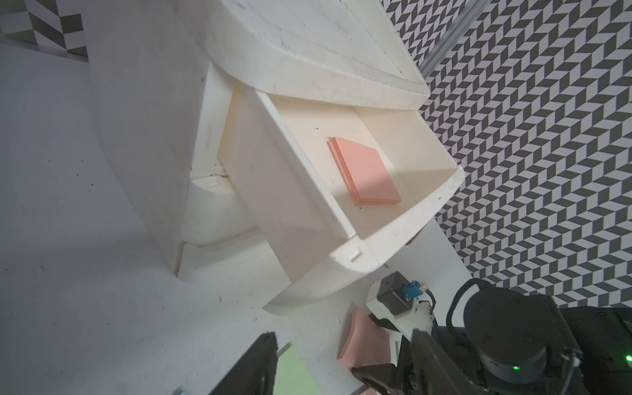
What's the left-right and up-down distance between where the gripper is pointing and the drawer at x=332, y=240?
A: left 0 cm / down 3 cm
B: left 0 cm / up 3 cm
=> B
What's the remaining forward stroke to the drawer at x=332, y=240?
A: 3 cm
B: 5 cm
=> A
